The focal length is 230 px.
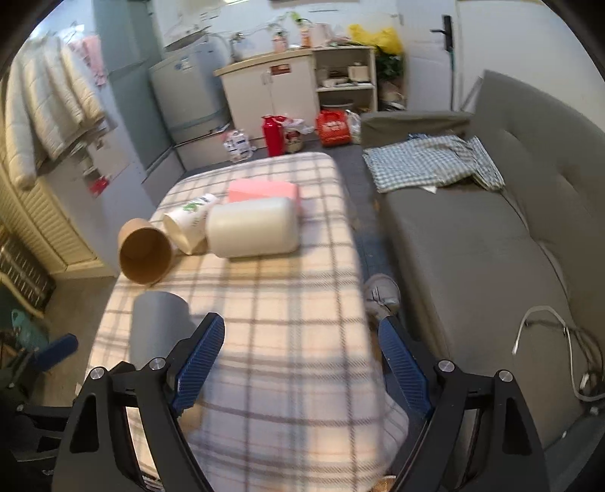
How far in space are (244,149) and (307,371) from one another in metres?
1.868

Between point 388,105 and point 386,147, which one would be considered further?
point 388,105

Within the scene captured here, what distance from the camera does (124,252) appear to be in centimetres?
28.1

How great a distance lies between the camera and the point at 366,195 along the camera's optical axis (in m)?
1.207

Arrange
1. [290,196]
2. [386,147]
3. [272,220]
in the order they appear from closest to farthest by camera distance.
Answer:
[272,220] < [290,196] < [386,147]

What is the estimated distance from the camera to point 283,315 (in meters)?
0.245

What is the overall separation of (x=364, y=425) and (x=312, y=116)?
1.955 m

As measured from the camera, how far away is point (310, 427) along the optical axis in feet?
0.534

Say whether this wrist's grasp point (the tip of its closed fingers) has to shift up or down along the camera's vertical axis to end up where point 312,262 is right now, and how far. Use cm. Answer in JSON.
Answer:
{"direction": "up", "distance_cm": 2.7}

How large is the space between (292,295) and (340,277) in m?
0.059

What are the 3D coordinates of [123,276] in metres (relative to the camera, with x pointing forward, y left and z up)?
(0.325, 0.321, -0.039)

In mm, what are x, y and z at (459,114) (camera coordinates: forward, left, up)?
(753, -730, 646)

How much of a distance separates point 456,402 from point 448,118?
1.154 meters

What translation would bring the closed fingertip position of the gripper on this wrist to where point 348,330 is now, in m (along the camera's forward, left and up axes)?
(0.092, -0.044, -0.039)

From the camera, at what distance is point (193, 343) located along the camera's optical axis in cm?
8.5

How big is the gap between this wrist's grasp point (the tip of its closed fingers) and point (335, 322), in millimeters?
110

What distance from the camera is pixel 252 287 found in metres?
0.275

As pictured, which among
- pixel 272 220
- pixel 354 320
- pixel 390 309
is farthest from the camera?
pixel 390 309

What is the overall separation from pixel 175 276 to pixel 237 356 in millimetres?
165

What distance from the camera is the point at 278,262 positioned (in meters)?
0.294

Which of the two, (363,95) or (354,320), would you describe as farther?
(363,95)

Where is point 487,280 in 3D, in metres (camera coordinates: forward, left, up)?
(0.427, -0.445, -0.063)

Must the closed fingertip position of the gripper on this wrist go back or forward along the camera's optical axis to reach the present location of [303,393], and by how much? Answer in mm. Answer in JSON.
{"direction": "forward", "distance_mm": 57}

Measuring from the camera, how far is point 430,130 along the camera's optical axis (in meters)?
0.827

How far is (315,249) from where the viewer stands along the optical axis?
0.299m

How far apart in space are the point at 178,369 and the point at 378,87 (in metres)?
2.280

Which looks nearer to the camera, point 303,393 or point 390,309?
point 303,393
